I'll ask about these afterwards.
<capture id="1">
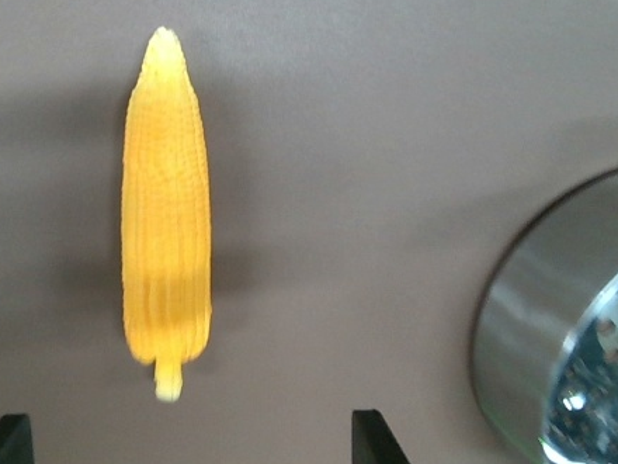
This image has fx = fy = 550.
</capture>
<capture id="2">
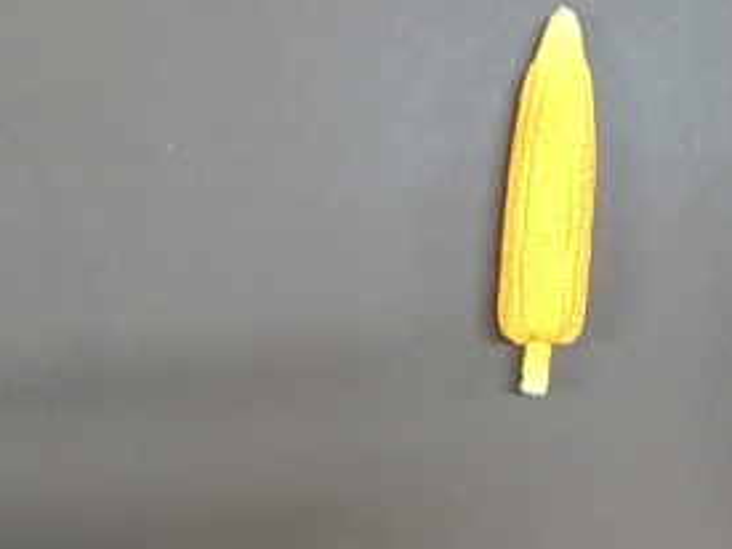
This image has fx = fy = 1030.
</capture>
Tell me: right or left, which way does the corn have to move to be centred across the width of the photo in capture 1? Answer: right
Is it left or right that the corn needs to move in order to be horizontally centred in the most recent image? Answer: left
